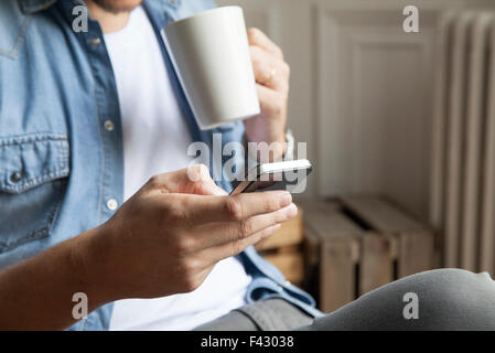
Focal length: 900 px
Where along the depth axis is the white ceramic mug, counting from the camera?
(A) 925 mm
(B) 1898 mm
(C) 3894 mm
Answer:
A
whether the smartphone is farther from the viewer than point 187,43
(A) No
(B) Yes
Answer:
A
What distance is point 61,59 from the camera at?
(A) 2235 mm
(B) 666 mm
(C) 1493 mm
(D) 997 mm
Answer:
D
